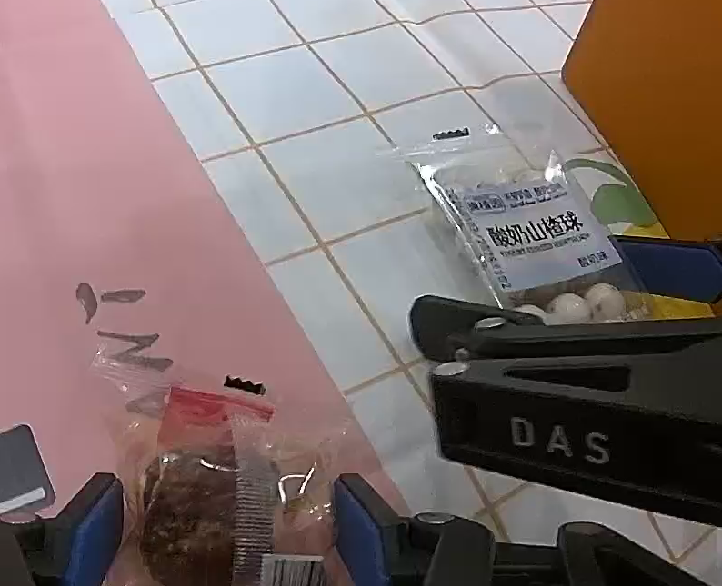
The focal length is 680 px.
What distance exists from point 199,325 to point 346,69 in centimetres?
13.7

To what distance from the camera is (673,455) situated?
0.10 meters

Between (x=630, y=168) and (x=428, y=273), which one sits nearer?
(x=428, y=273)

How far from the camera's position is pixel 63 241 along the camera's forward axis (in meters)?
0.20

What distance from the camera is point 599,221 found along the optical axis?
233mm

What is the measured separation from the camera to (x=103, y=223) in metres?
0.20

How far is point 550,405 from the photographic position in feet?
0.38

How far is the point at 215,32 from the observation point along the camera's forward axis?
0.27 meters

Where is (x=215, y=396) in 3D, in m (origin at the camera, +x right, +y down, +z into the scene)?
(-0.034, 0.024, 0.155)

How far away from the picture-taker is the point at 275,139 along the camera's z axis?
0.24m

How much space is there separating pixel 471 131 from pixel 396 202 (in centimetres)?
5.6

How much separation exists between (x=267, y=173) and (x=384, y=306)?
0.06m

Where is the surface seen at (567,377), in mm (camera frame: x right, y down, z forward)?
(39, 15, 123)

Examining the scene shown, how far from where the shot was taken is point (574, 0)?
0.36 m

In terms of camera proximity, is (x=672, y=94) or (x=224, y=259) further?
(x=672, y=94)

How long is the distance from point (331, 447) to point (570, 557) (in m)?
0.09

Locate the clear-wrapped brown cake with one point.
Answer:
(194, 523)
